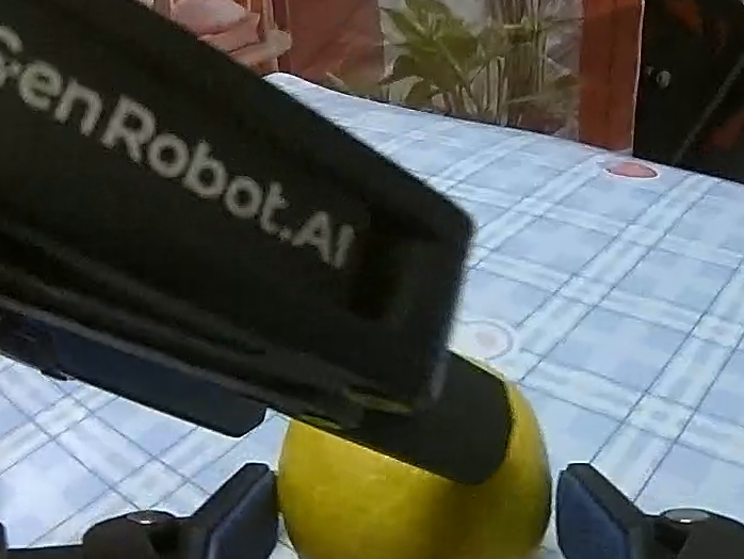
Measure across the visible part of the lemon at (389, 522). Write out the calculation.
Physical span ≈ 4.5 cm
Endpoints: (290, 540), (550, 493)
Span in pixels = √((550 − 290)² + (540 − 493)²) = 264 px
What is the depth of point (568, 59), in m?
1.035
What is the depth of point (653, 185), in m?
0.354
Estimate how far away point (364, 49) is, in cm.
92.4
